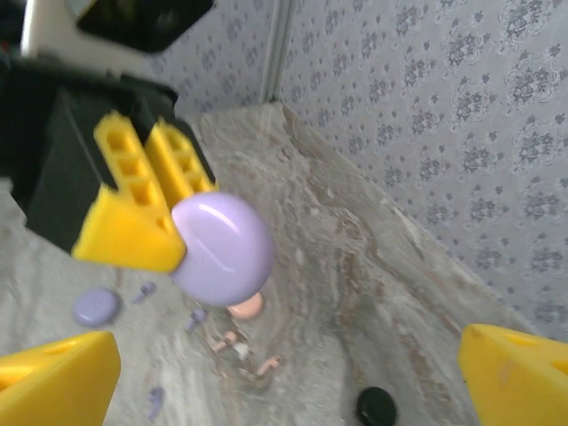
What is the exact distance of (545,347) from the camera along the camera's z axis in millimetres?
75

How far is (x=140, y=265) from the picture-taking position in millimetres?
137

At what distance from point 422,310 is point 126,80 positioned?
0.515 meters

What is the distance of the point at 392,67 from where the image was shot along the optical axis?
2.100 ft

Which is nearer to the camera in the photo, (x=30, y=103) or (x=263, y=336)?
(x=30, y=103)

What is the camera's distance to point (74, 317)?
424 mm

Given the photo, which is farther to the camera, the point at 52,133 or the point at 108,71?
the point at 108,71

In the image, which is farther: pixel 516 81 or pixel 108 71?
pixel 516 81

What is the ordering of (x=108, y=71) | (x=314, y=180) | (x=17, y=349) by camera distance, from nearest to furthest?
(x=108, y=71) < (x=17, y=349) < (x=314, y=180)

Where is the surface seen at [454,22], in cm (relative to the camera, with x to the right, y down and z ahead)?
(26.3, -29.6, 53.2)

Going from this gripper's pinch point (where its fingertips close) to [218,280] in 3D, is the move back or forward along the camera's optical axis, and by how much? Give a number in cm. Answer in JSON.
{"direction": "forward", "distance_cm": 4.6}

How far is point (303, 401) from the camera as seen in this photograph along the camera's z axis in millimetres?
409

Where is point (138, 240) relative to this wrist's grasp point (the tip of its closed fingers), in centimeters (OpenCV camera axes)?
(-5.6, -2.5, 3.6)

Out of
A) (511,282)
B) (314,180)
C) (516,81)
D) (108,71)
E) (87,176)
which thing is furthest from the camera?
(314,180)

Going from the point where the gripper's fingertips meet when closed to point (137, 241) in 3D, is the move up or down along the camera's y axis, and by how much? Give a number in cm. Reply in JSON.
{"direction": "up", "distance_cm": 2.5}

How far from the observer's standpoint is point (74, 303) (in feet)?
1.430

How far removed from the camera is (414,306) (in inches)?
21.11

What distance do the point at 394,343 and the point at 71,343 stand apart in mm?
477

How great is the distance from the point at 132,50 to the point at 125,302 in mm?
382

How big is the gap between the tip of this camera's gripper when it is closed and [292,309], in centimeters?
41.2

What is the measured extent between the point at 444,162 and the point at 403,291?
0.791 ft

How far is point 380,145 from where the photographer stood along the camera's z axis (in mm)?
715

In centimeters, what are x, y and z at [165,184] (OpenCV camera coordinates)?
(-5.4, -1.3, 15.7)

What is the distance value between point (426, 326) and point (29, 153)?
1.733ft

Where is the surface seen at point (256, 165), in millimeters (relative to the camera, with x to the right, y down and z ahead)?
(-57, -97, 706)

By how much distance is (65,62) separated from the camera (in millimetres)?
144

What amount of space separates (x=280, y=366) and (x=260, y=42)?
73.6 centimetres
